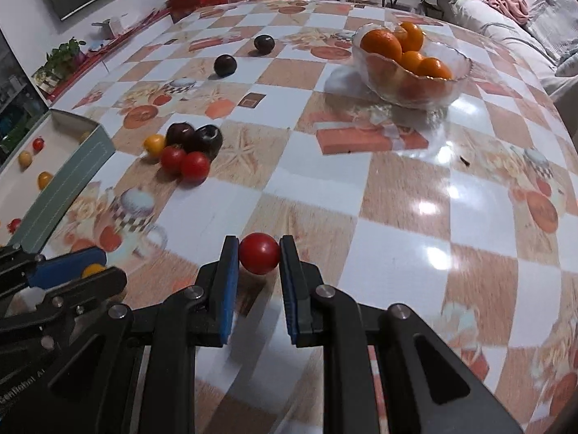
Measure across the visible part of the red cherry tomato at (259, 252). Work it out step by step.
True size ≈ 2.0 cm
Endpoints: (259, 232), (259, 274)
Size in the image = 274 - 232 = 42 px
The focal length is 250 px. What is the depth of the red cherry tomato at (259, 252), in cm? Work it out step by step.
Depth = focal length * true size / size in the image = 250 * 2.0 / 42 = 11.9 cm
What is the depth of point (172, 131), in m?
0.197
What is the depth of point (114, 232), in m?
0.174
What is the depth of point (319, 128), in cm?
20.0
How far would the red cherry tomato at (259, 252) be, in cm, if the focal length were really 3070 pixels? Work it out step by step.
Depth = focal length * true size / size in the image = 3070 * 2.0 / 42 = 146.2 cm
